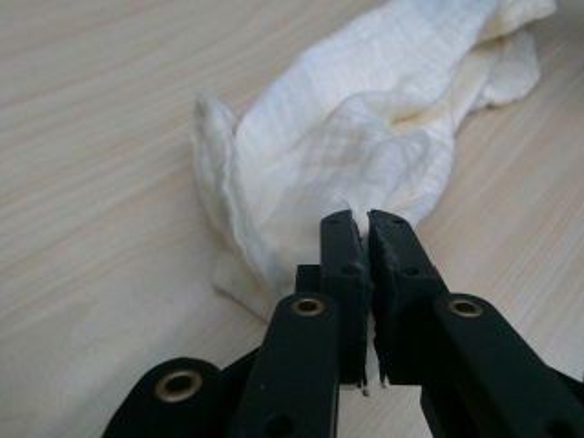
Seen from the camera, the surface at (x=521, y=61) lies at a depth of 24 cm.
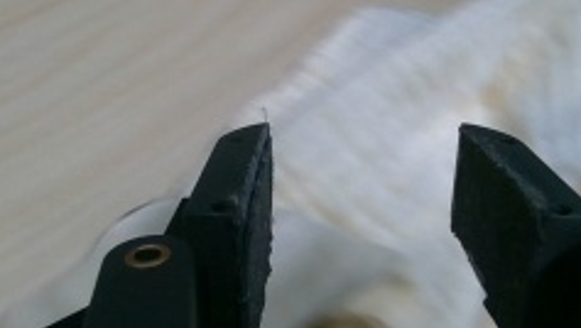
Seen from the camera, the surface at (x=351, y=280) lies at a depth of 18 cm.
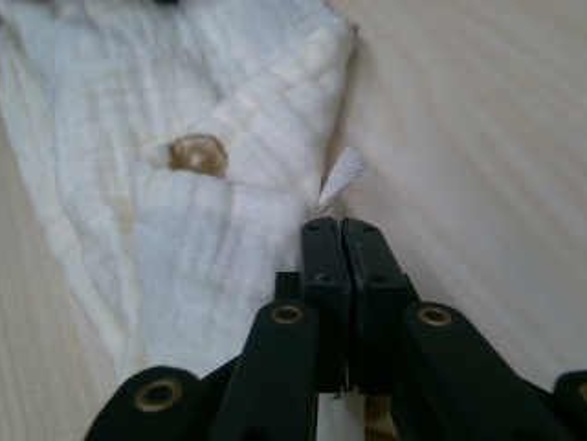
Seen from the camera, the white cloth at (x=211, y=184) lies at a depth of 13 cm.
